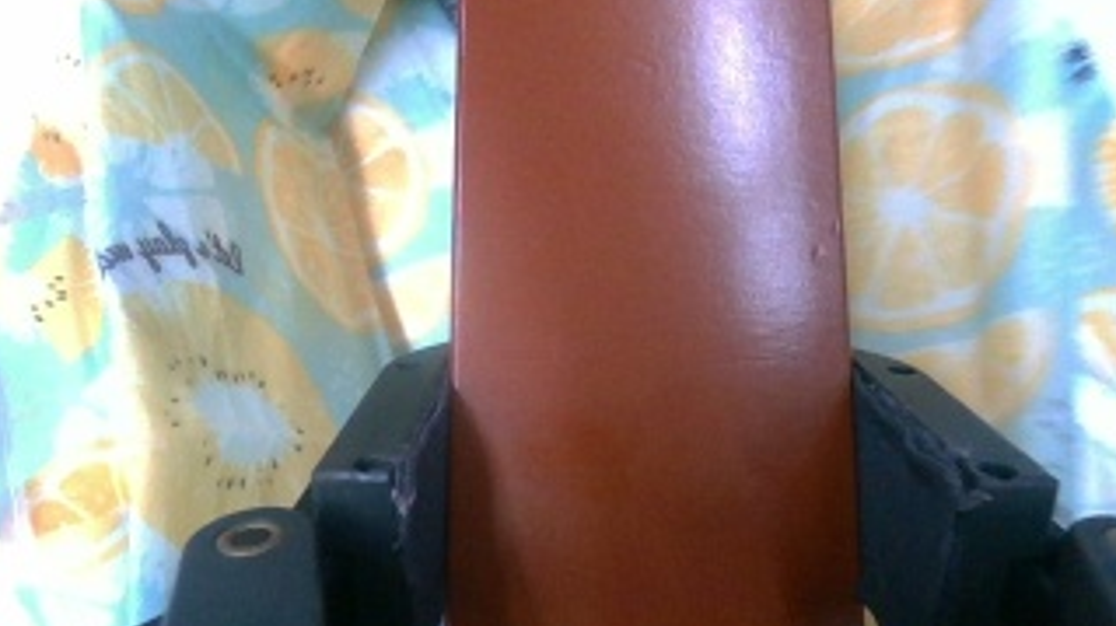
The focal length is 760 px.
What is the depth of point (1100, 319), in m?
0.170
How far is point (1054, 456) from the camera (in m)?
0.121
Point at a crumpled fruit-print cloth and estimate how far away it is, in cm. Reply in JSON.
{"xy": [197, 302], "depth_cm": 12.8}
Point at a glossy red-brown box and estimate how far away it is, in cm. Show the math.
Position in the image: (641, 351)
Edge pixels: (456, 370), (848, 370)
Size in the image = 848 - 456 = 392 px
Real size ~ 4.5 cm
Depth = focal length * real size / size in the image = 760 * 4.5 / 392 = 8.7 cm
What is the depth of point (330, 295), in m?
0.168
